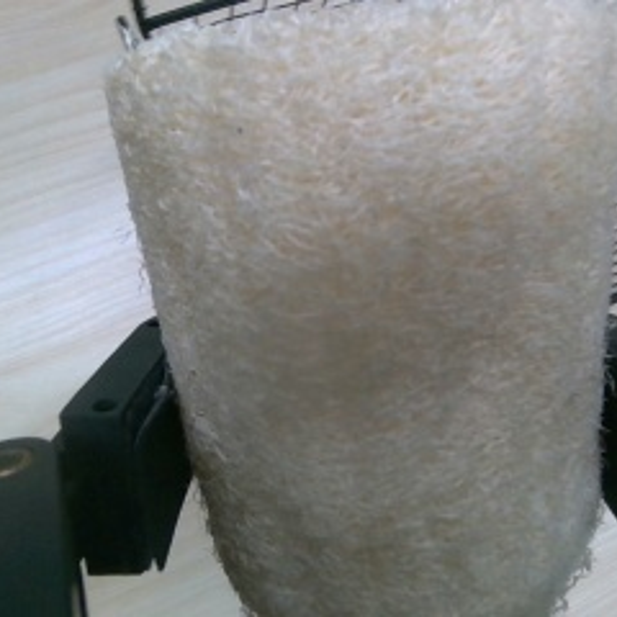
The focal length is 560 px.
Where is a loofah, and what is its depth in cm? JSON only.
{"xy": [368, 296], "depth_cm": 5.6}
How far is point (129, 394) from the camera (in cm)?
7.2
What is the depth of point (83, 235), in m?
0.248
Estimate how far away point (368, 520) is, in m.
0.065
